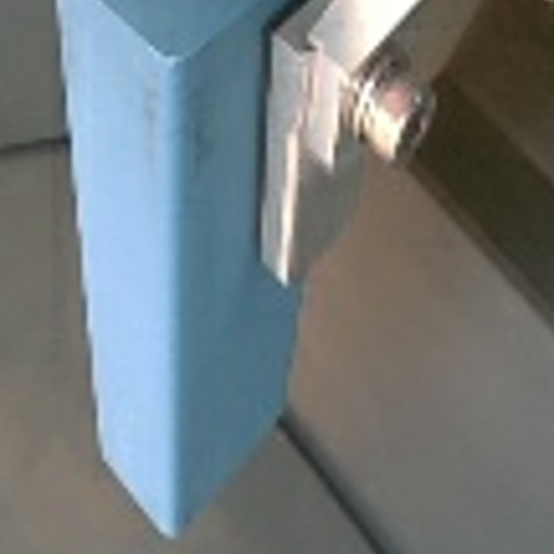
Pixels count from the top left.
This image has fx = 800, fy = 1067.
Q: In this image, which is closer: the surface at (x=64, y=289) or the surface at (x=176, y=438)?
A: the surface at (x=176, y=438)
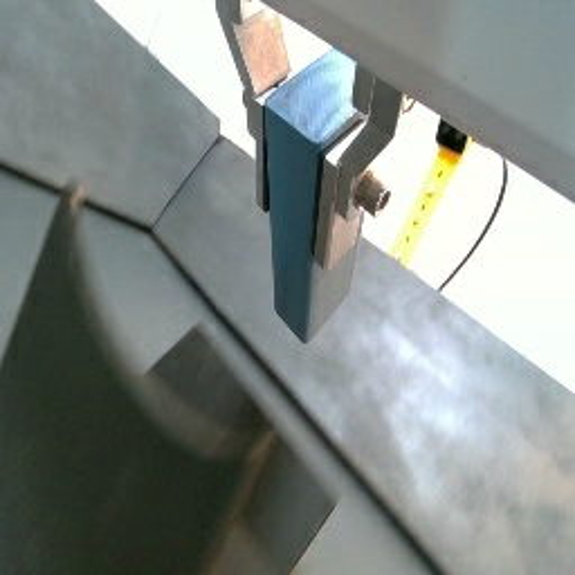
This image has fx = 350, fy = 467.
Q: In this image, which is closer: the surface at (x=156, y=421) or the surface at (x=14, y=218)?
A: the surface at (x=156, y=421)
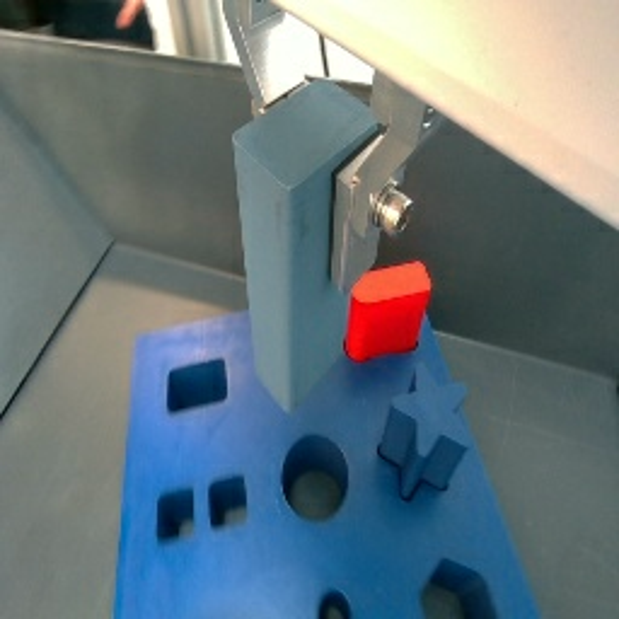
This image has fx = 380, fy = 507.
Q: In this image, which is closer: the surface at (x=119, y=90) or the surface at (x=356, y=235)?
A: the surface at (x=356, y=235)
